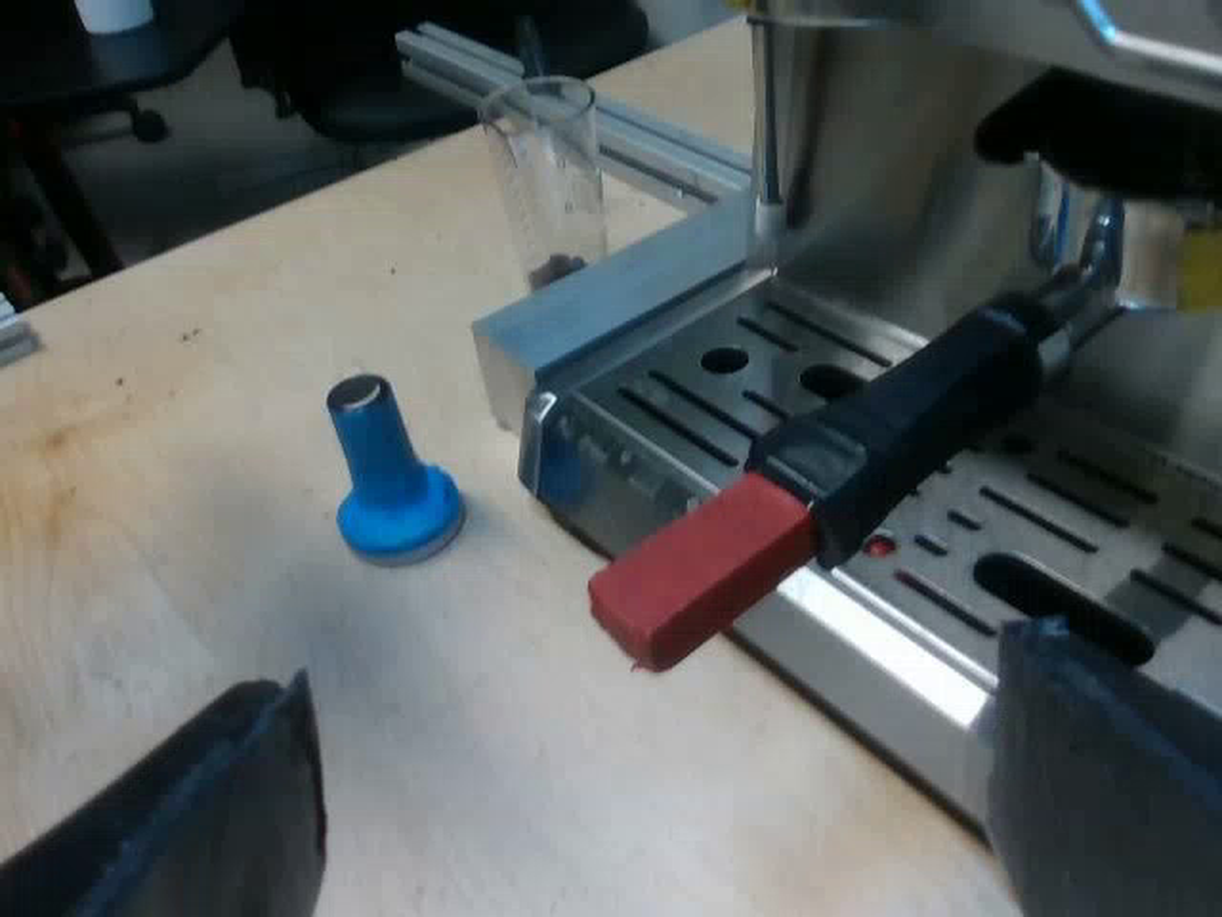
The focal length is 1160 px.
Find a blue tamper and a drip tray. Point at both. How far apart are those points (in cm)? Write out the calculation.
Blue tamper: at (401, 514), depth ~ 46.5 cm
Drip tray: at (1058, 516), depth ~ 36.8 cm
Gap in the image plane ~ 22.5 cm
Depth gap = 46.5 - 36.8 = 9.7 cm
Straight-line distance = sqrt(gap in the image plane**2 + depth gap**2) = sqrt(22.5**2 + 9.7**2) = 24.5 cm
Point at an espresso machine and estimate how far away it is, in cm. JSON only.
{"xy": [957, 153], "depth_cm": 39.2}
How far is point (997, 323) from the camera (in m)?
0.270
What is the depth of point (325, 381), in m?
0.577
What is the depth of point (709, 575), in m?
0.233
